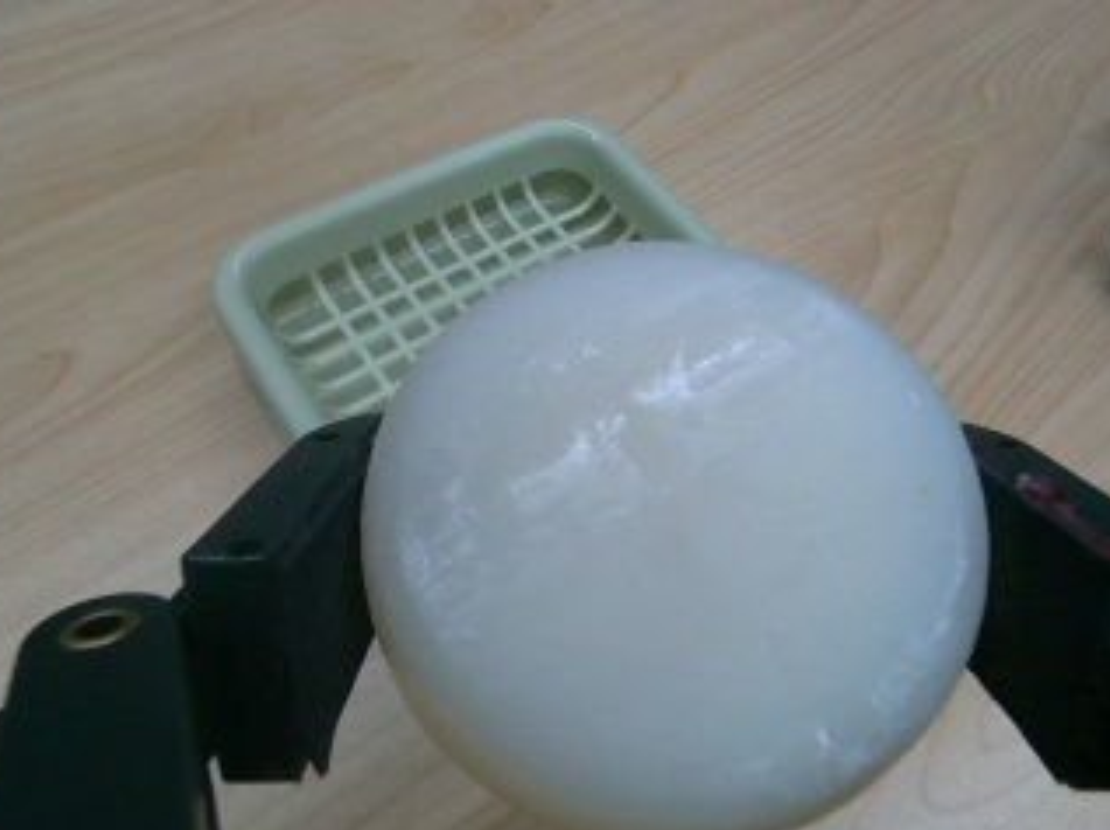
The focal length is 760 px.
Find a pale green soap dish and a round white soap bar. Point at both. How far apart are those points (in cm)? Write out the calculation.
Pale green soap dish: pixel (344, 285), depth ≈ 20.7 cm
Round white soap bar: pixel (674, 520), depth ≈ 7.0 cm
Gap across the image ≈ 8.6 cm
Depth gap = 20.7 - 7.0 = 13.7 cm
Straight-line distance = sqrt(gap across the image^2 + depth gap^2) = sqrt(8.6^2 + 13.7^2) = 16.2 cm
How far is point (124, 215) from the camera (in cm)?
23.2
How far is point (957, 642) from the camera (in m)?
0.071
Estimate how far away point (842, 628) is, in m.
0.068
